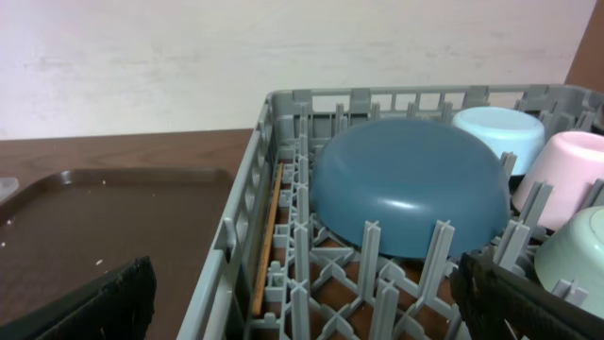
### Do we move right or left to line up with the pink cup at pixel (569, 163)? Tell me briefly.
Confirmed: right.

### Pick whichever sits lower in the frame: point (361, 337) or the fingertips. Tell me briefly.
Point (361, 337) is lower in the frame.

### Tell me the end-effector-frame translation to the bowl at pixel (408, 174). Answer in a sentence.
In the gripper's frame, the offset from the fingertips to the bowl at pixel (408, 174) is 9.4 cm to the right, 4.5 cm down and 17.1 cm forward.

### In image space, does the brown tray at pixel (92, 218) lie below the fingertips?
No.

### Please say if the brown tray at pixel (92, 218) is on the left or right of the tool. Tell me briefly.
Left, as far as I can tell.

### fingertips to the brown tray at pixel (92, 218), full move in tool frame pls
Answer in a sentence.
It's 26.2 cm to the left, 14.5 cm down and 24.8 cm forward.

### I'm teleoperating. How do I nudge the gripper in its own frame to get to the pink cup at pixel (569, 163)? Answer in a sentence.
The fingertips will meet the pink cup at pixel (569, 163) after a gripper-frame move of 25.0 cm to the right, 4.2 cm down and 18.9 cm forward.

